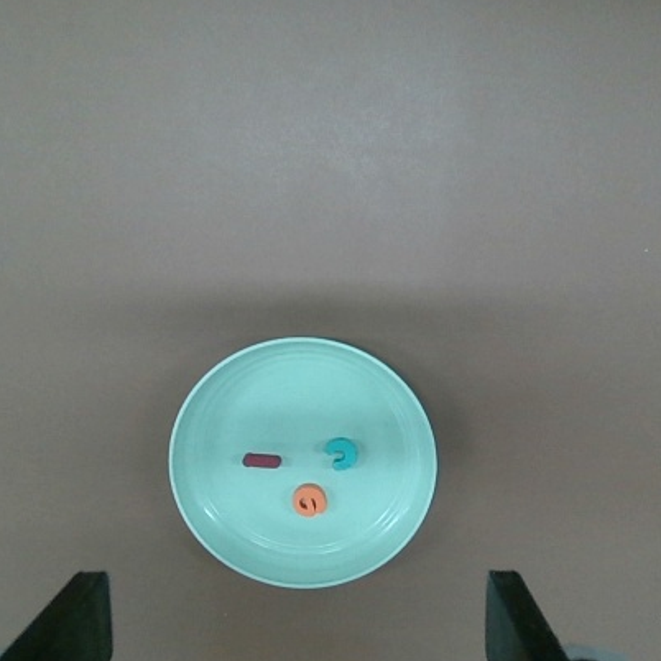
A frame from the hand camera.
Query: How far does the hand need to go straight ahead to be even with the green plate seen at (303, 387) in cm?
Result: 31.6 centimetres.
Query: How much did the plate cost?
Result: I can't tell its price from the photo.
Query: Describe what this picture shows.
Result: A round turquoise plate holding three small colourful pieces sits on a plain grey-brown surface, with two dark gripper fingers at the bottom edge.
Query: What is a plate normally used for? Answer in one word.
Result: Eating
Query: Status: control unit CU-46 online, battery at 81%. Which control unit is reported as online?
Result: CU-46
